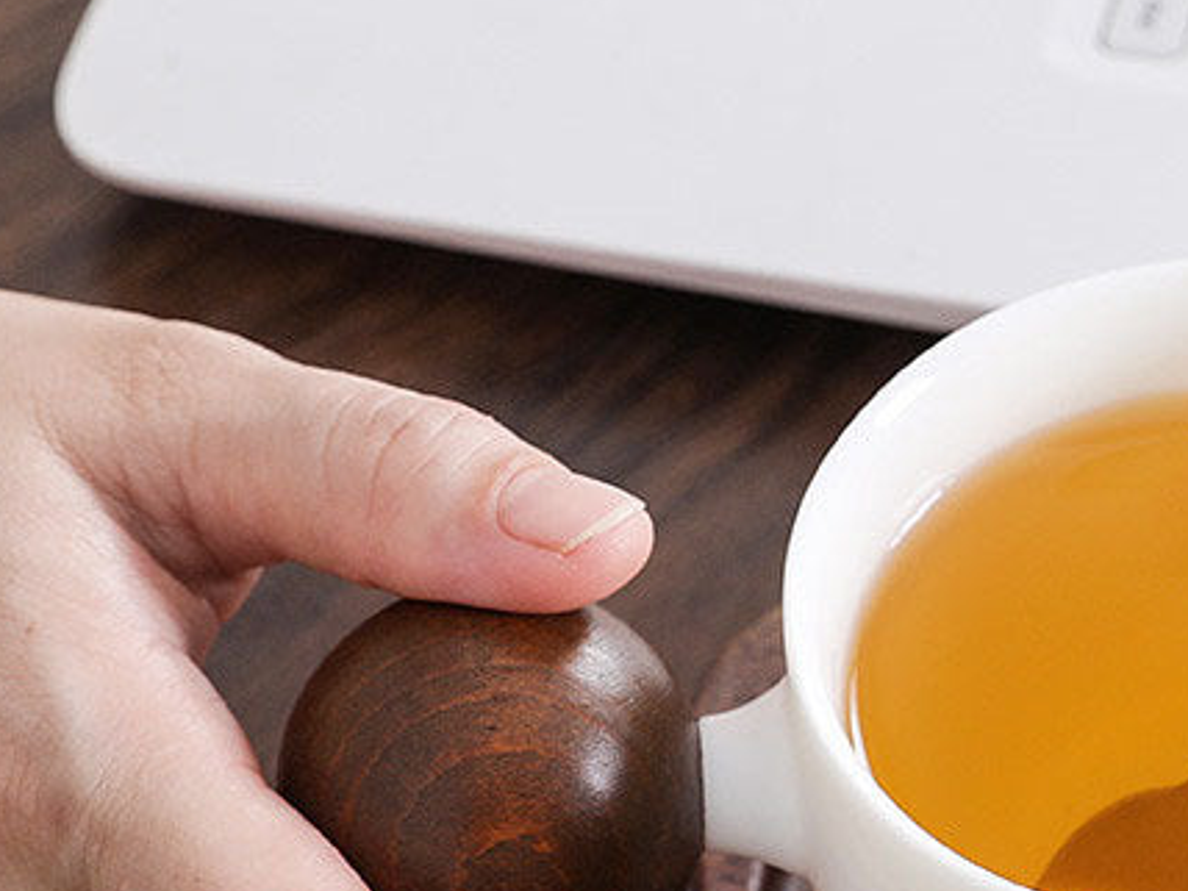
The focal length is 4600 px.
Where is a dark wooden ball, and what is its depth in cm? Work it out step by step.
Location: (501, 775)
Edge pixels: (295, 703), (700, 847)
Size in the image = sqrt((700 - 295)**2 + (847 - 703)**2) = 430 px
Physical size ~ 4.6 cm
Distance = focal length * physical size / size in the image = 4600 * 4.6 / 430 = 49.2 cm
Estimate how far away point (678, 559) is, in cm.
60.8
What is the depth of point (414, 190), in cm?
63.2
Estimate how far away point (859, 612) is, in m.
0.516
